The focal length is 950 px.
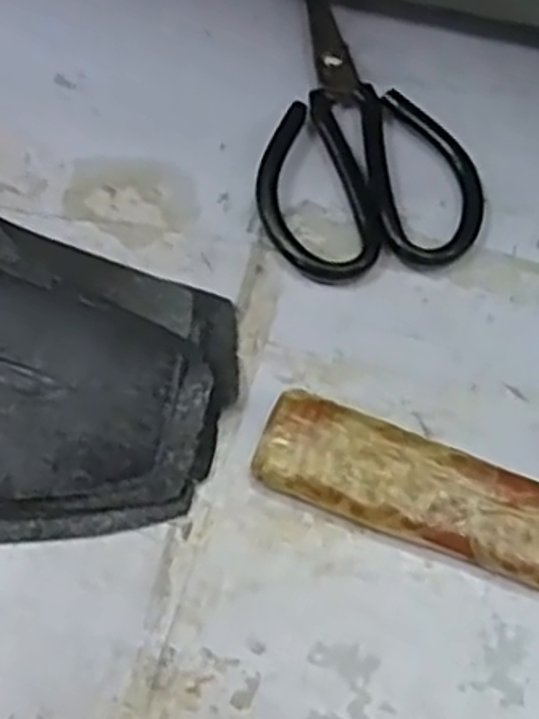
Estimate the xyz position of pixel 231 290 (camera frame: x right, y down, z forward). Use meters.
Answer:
(-0.016, -0.030, 0.412)

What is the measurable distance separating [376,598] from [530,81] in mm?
273

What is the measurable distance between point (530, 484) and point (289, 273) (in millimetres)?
137

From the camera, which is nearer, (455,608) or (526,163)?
(455,608)

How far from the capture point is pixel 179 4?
0.477m

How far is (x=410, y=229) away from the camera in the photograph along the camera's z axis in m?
0.423

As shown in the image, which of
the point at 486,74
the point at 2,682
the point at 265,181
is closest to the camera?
the point at 2,682

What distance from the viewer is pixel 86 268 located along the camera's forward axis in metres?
0.413

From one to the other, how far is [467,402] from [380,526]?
0.069m

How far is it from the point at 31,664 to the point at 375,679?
12.3cm

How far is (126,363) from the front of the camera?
0.370m

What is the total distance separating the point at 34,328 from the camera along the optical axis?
0.384m

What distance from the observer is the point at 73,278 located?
409mm

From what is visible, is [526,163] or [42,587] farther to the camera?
[526,163]

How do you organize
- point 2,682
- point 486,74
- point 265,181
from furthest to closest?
point 486,74 → point 265,181 → point 2,682

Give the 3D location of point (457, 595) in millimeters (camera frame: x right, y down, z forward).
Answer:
(70, 88, 355)

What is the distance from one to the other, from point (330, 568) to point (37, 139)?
24.2 cm

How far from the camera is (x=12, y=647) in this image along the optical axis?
1.138ft

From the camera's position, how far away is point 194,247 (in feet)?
1.384

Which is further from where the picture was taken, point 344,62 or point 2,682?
point 344,62

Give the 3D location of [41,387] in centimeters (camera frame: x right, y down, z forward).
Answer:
(-8.8, 1.1, 37.1)

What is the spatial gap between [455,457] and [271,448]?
71 millimetres

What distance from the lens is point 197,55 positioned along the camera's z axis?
463 mm
